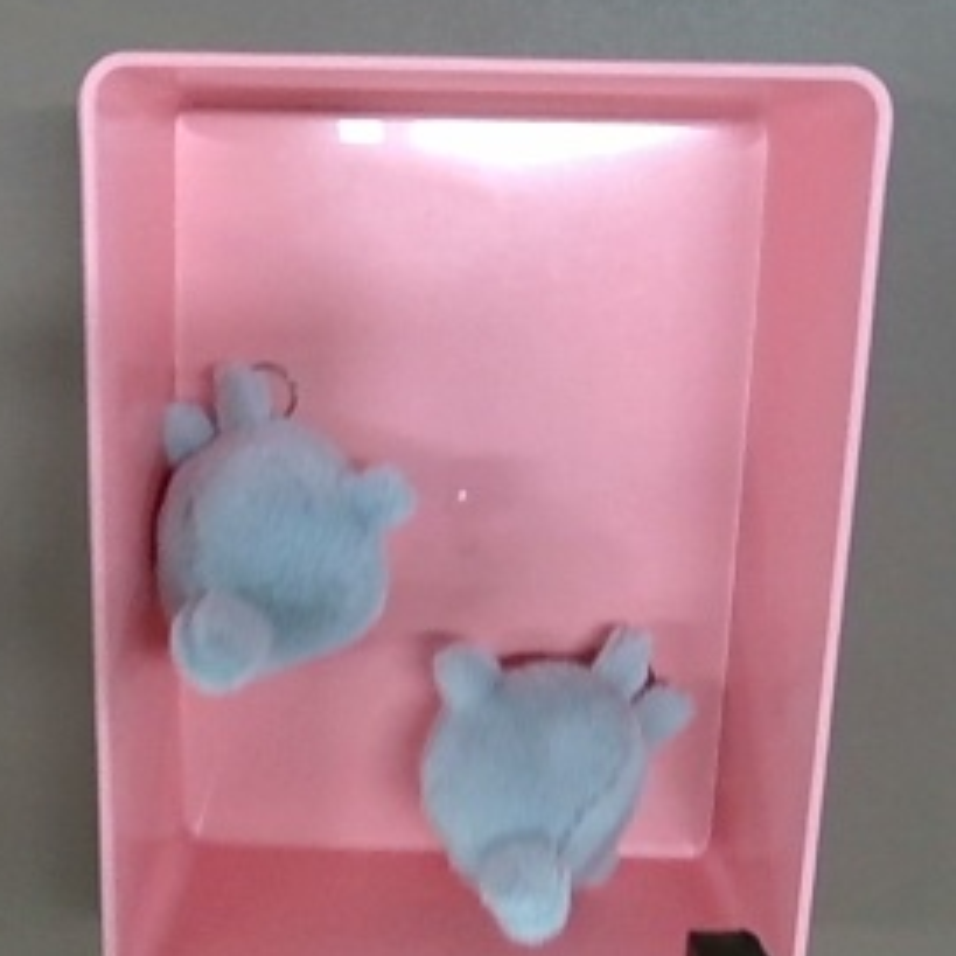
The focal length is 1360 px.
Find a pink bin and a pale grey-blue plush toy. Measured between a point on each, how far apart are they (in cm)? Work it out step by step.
Pink bin: at (558, 285), depth ≈ 50.9 cm
Pale grey-blue plush toy: at (534, 765), depth ≈ 48.3 cm
Gap in the image plane ≈ 17.5 cm
Depth gap = 50.9 - 48.3 = 2.6 cm
Total distance = √(gap in the image plane² + depth gap²) = √(17.5² + 2.6²) = 17.7 cm
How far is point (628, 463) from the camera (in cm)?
52.4
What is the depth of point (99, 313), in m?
0.42
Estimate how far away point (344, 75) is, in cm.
42.4
